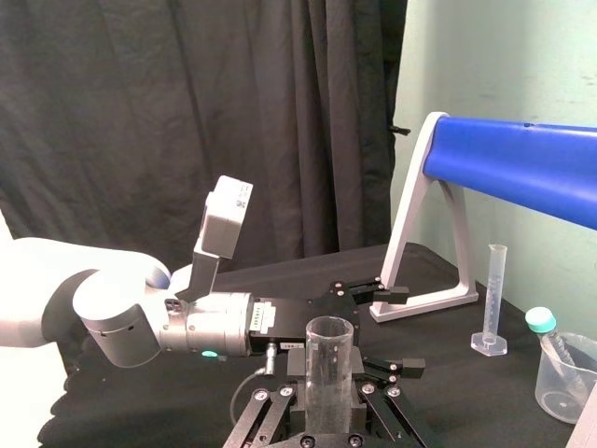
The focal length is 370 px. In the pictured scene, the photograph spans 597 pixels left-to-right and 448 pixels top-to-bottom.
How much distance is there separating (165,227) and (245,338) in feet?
3.006

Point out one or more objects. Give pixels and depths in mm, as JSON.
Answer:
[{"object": "tube", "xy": [329, 373], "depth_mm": 140}]

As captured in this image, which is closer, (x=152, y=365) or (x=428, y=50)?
(x=152, y=365)

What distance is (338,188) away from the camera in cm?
84.9

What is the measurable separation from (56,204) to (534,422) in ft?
4.092

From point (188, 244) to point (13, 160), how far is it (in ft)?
1.768

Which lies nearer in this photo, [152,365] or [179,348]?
[179,348]

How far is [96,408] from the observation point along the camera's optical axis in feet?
1.351

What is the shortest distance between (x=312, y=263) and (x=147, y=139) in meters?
0.669

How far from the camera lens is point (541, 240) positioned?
0.790 metres

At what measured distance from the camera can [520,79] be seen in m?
0.762

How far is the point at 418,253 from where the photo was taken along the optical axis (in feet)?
2.336

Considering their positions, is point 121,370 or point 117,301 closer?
point 117,301

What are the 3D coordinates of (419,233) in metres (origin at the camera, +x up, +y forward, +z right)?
(-0.014, 1.284, 0.410)

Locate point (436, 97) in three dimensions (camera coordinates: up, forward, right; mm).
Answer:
(382, 1053, 386)

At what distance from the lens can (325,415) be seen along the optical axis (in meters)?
0.143

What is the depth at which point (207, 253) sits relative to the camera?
0.251 meters

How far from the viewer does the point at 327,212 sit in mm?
981
